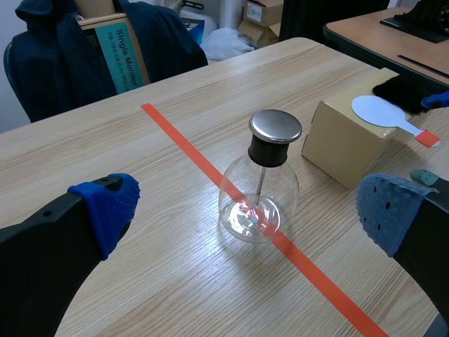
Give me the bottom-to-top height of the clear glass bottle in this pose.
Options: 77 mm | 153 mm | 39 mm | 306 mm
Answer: 153 mm
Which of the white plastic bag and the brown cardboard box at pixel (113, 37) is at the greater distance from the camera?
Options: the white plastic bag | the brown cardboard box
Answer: the white plastic bag
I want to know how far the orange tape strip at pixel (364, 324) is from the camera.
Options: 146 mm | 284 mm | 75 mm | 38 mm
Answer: 284 mm
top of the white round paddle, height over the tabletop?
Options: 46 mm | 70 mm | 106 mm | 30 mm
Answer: 106 mm
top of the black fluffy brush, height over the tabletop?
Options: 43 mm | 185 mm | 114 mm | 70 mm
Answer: 114 mm
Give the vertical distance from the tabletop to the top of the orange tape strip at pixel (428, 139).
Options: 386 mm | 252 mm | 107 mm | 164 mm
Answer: 107 mm
